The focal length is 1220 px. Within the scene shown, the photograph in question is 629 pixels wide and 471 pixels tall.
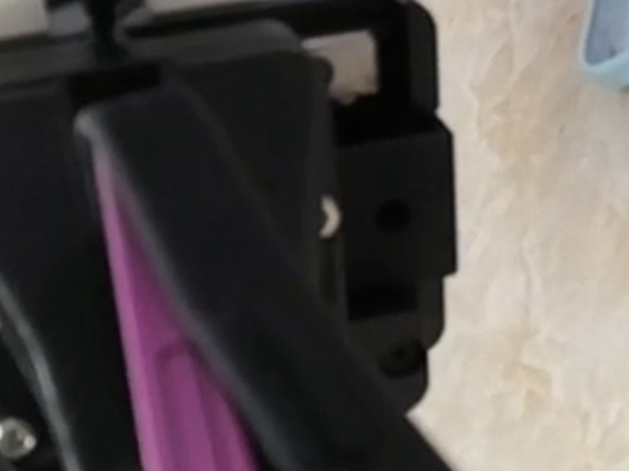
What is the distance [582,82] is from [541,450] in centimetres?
11.8

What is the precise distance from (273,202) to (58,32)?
0.06m

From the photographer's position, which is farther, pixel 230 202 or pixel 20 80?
pixel 20 80

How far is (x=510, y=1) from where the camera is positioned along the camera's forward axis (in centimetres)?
44.8

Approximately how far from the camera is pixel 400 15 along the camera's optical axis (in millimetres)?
188

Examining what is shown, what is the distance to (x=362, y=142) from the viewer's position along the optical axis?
0.19 m

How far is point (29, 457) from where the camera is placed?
0.17 m

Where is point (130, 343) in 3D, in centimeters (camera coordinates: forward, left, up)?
(9.5, 1.4, -0.8)

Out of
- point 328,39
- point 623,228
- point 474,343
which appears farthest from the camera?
point 474,343

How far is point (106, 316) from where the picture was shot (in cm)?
13.2

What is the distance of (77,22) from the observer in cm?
18.4

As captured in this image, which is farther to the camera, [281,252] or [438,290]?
[438,290]

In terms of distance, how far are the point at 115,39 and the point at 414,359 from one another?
7.2 cm

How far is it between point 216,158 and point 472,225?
306mm

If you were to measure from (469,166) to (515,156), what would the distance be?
0.03 metres

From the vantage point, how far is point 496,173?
40.5 cm

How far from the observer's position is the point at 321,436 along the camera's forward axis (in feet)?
0.25

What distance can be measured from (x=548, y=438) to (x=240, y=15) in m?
0.17

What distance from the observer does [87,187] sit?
144 millimetres

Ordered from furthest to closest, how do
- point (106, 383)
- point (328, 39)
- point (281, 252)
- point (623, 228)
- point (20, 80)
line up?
point (623, 228) → point (328, 39) → point (20, 80) → point (106, 383) → point (281, 252)

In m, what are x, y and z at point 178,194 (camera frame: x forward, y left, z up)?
(0.102, 0.011, 0.003)

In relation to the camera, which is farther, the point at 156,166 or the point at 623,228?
the point at 623,228

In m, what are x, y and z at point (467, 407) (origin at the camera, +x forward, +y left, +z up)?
(0.365, -0.046, -0.052)
